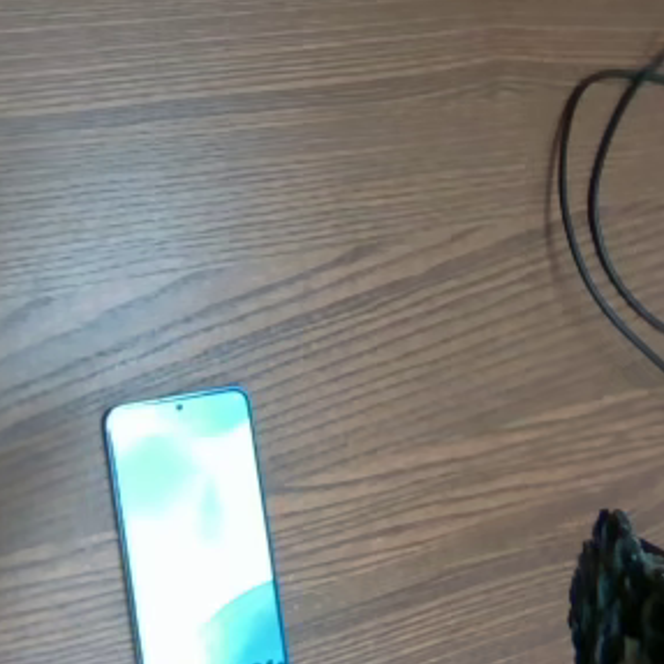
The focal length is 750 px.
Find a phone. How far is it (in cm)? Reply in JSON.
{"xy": [179, 438], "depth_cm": 37.9}
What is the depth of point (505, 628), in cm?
43.7
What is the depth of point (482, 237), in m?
0.457
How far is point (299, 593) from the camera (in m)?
0.400
